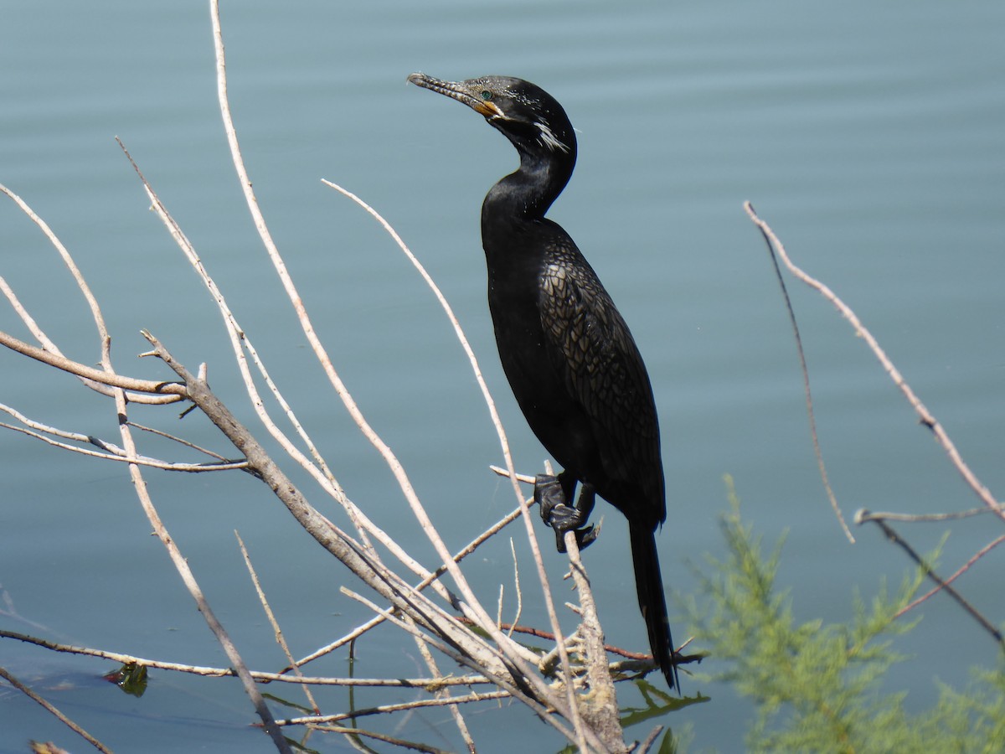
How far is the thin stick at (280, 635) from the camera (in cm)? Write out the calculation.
Endpoints: (234, 532), (317, 715)
True size ≈ 14.4 cm
Apparent size = √((317 - 234)² + (715 - 532)²) = 201 px
Focal length ≈ 18670 px
Distance = focal length × true size / apparent size = 18670 × 14.4 / 201 = 1337.6 cm
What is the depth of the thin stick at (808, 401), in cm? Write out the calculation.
Endpoints: (765, 231), (844, 534)
True size ≈ 21.1 cm
Apparent size = √((844 - 765)² + (534 - 231)²) = 313 px
Distance = focal length × true size / apparent size = 18670 × 21.1 / 313 = 1258.6 cm
